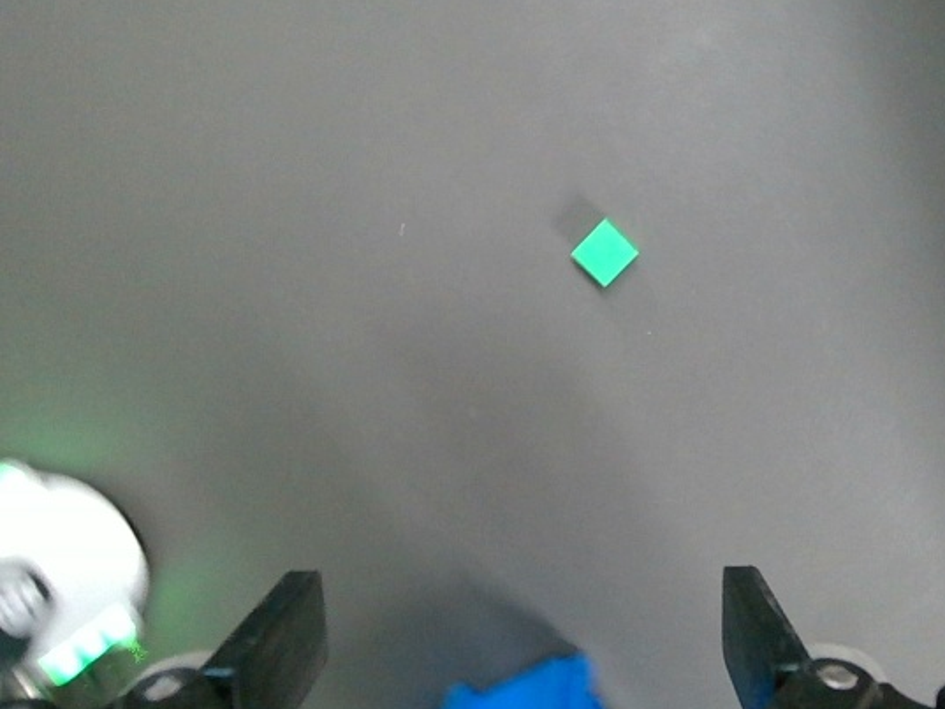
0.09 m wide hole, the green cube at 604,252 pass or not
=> Yes.
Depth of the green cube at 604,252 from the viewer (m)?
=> I'd say 0.526 m.
